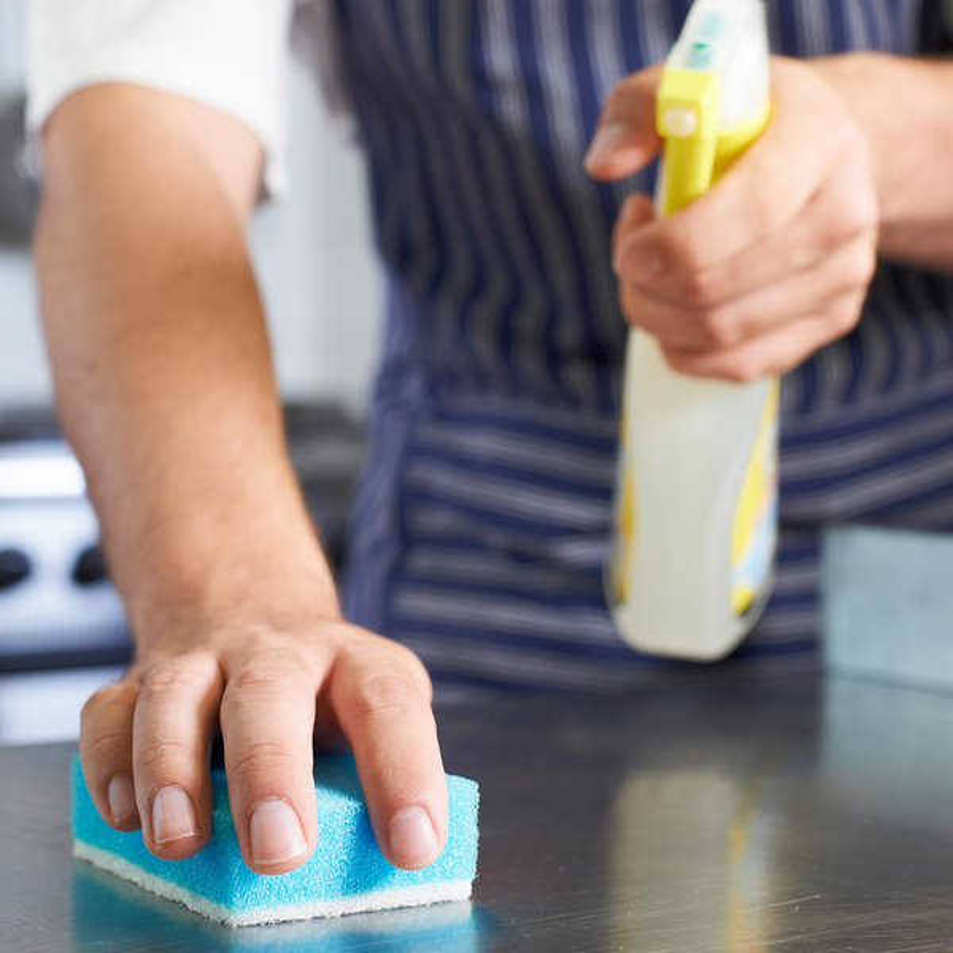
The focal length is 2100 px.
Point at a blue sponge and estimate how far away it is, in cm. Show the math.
Pixel: (302, 888)
Edges: (73, 853), (474, 856)
Size in the image = sqrt((474 - 73)**2 + (856 - 853)**2) = 401 px
True size ~ 11.0 cm
Distance from the camera = focal length * true size / size in the image = 2100 * 11.0 / 401 = 57.6 cm
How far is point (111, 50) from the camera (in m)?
0.803
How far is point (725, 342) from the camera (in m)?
0.724
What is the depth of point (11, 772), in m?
0.715
